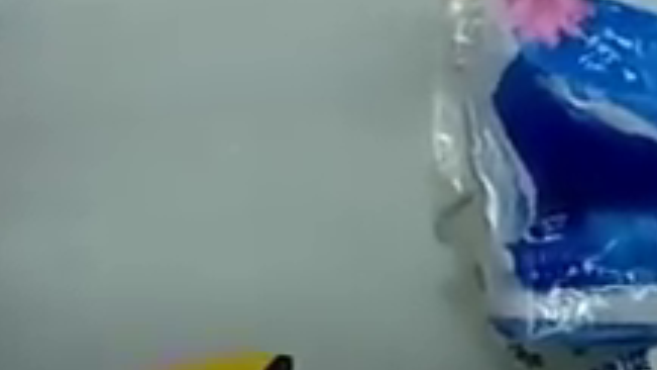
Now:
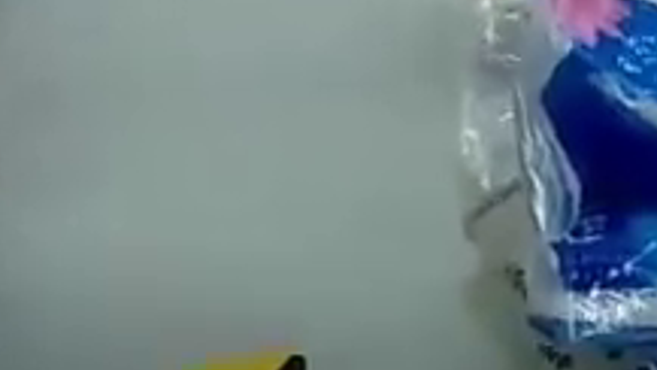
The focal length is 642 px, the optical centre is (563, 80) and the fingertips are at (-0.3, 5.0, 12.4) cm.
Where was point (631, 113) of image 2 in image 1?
[583, 114]
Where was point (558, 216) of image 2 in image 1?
[512, 217]
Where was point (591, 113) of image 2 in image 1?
[543, 115]
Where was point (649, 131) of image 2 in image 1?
[603, 131]
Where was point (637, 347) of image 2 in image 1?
[600, 344]
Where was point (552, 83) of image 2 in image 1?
[502, 87]
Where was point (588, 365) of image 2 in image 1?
[557, 363]
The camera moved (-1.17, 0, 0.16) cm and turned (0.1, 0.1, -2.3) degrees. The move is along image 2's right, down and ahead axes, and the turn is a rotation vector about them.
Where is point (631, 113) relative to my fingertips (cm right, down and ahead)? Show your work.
In image 1: (583, 114)
Lens distortion: small
Without the rotation = (583, 114) rotated by (-0.1, -0.1, 2.3) degrees = (580, 116)
Shift in x = 580 - 631 = -51 px
Pixels from centre = 580 - 563 = 17 px
Depth = (focal length * move right - pixels from centre * move ahead) / shift = (642 * (-1.17) - 17 * 0.16) / (-51) = (-751.14 - 2.72) / (-51) = -753.86 / (-51) = 14.8 cm
Right of the camera = (x - centre x) * depth / focal length = (631 - 563) * 14.8 / 642 = 1.6 cm
Down from the camera = (y - centre y) * depth / focal length = (113 - 80) * 14.8 / 642 = 0.8 cm
Offset = (right, down, depth) - fingertips = (1.6, 0.8, 14.8) - (-0.3, 5.0, 12.4) = (1.9, -4.2, 2.4) cm
If I closed now, would that point be between the fingertips? no
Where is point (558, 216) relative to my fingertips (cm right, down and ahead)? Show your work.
In image 1: (512, 217)
Lens distortion: small
Without the rotation = (512, 217) rotated by (-0.1, -0.1, 2.3) degrees = (505, 216)
Shift in x = 505 - 558 = -53 px
Pixels from centre = 505 - 563 = -58 px
Depth = (focal length * move right - pixels from centre * move ahead) / shift = (642 * (-1.17) - (-58) * 0.16) / (-53) = (-751.14 - (-9.28)) / (-53) = -741.86 / (-53) = 14.0 cm
Right of the camera = (x - centre x) * depth / focal length = (558 - 563) * 14.0 / 642 = -0.1 cm
Down from the camera = (y - centre y) * depth / focal length = (216 - 80) * 14.0 / 642 = 3.0 cm
Offset = (right, down, depth) - fingertips = (-0.1, 3.0, 14.0) - (-0.3, 5.0, 12.4) = (0.2, -2.0, 1.6) cm
If I closed now, would that point be between the fingertips? no
